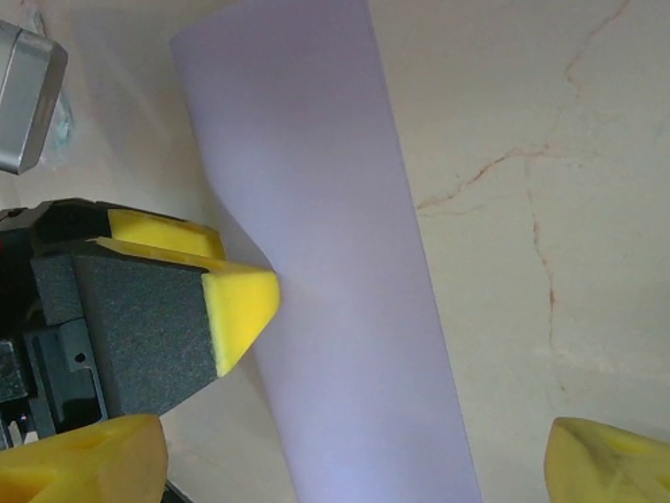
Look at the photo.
**Report the depth value at the sheet @ x=325, y=266. Answer in a sentence.**
The sheet @ x=325, y=266 is at a depth of 7.5 inches.

**Need depth of the spot at pixel x=552, y=440 from the camera. Answer in a sentence.**
From the viewpoint of this photo, the spot at pixel x=552, y=440 is 3.6 inches away.

**How far is the sheet @ x=325, y=266 to the spot at pixel x=552, y=440? Answer in a sentence.**
The segment joining the sheet @ x=325, y=266 and the spot at pixel x=552, y=440 has a length of 4.4 inches.

**please estimate depth for the spot at pixel x=425, y=277
Answer in a sentence.**
In camera coordinates, the spot at pixel x=425, y=277 has a depth of 6.0 inches.

**So how far away from us is the spot at pixel x=581, y=430 in this picture? Answer in a sentence.**
The depth of the spot at pixel x=581, y=430 is 3.2 inches.

**is the spot at pixel x=352, y=285 more distant from the lens than the spot at pixel x=564, y=69
True or false?**
True

**Could you estimate how far the spot at pixel x=463, y=444 is from the camera? Answer in a sentence.**
The camera depth at the spot at pixel x=463, y=444 is 6.3 inches.

